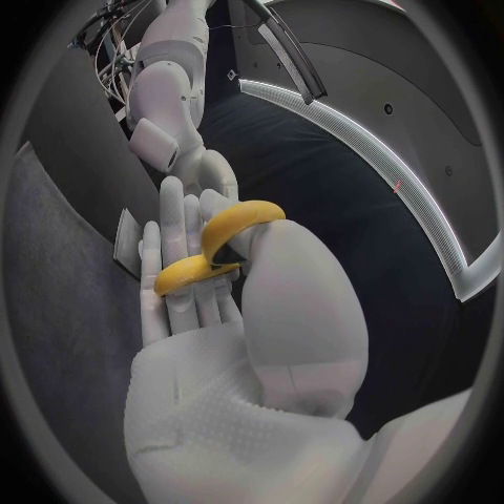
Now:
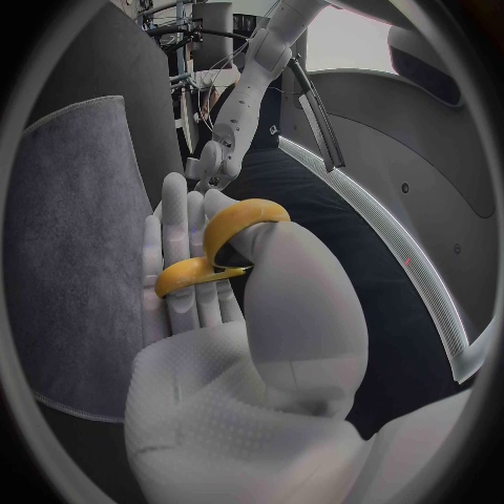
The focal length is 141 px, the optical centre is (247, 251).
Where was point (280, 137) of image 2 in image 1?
[241, 79]
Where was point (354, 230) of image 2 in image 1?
[339, 160]
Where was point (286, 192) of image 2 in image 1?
[260, 137]
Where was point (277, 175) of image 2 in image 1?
[247, 122]
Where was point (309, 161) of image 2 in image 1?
[278, 97]
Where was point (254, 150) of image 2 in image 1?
[215, 103]
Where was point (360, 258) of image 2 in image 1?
[351, 189]
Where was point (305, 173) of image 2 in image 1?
[276, 111]
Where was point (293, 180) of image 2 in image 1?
[265, 121]
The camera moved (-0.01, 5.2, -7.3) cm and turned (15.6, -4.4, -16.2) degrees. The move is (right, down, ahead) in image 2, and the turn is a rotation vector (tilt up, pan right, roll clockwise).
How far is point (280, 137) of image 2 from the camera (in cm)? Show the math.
Match in image 1: (241, 79)
Lens distortion: too large to triangulate
Depth: about 222.0 cm
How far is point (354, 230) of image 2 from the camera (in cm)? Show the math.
Match in image 1: (339, 160)
Lens distortion: too large to triangulate
Depth: about 110.2 cm
